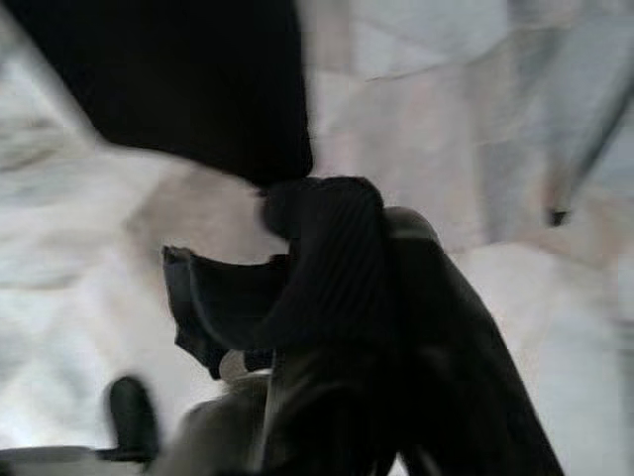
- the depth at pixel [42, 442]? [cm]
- 63.5 cm
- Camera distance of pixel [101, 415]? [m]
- 0.636 m
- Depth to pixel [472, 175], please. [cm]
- 66.7 cm
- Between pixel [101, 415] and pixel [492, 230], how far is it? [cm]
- 69.4 cm
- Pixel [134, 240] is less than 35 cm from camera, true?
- No
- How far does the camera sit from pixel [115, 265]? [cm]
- 66.7 cm
